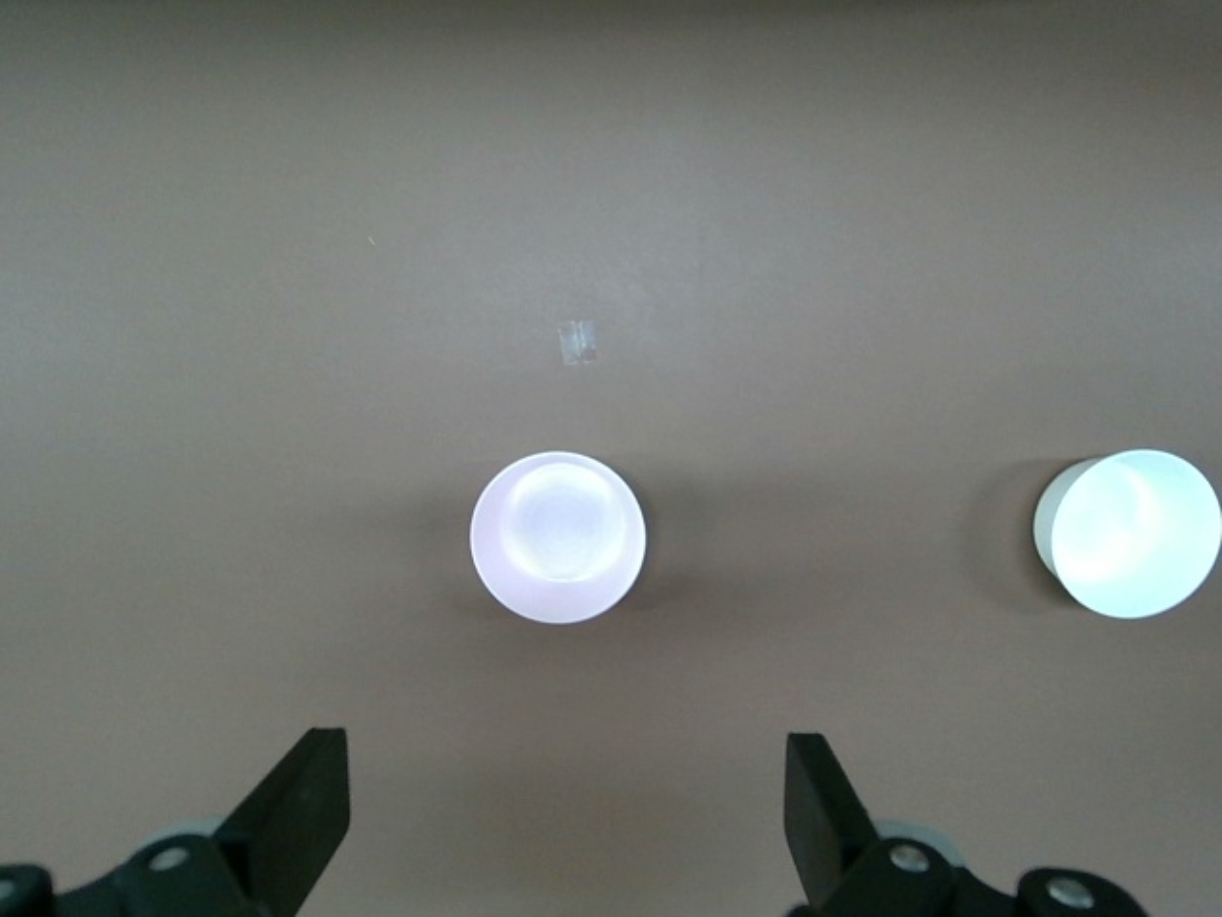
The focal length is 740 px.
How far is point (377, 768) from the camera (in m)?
0.568
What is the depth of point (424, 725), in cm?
56.5
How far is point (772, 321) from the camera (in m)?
0.530
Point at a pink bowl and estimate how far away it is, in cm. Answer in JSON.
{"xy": [558, 537], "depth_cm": 54.8}
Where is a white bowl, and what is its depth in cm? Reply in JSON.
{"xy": [1127, 533], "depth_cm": 53.9}
